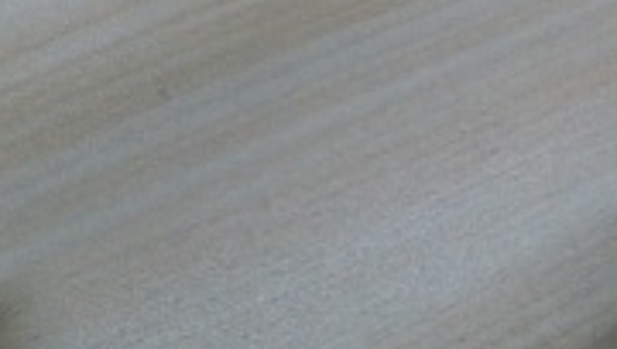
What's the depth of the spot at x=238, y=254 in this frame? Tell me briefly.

About 4.3 inches.

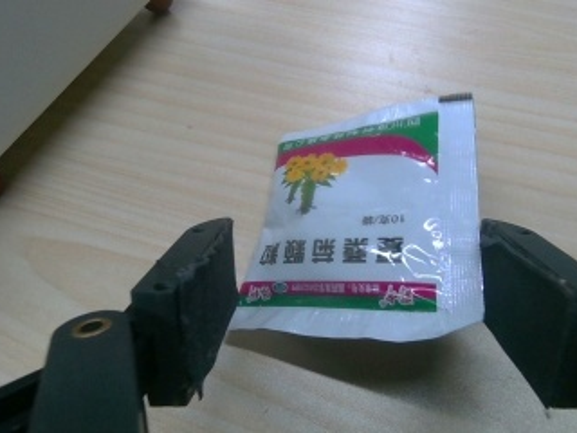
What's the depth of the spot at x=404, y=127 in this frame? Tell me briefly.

About 4.6 inches.

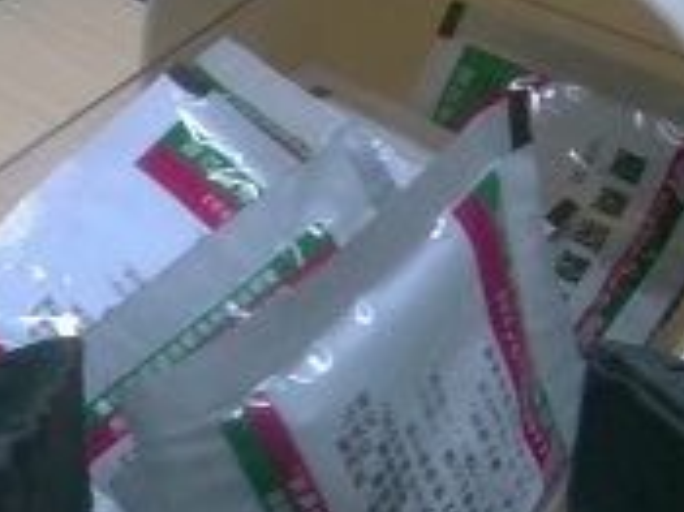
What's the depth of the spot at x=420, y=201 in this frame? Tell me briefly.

About 4.8 inches.

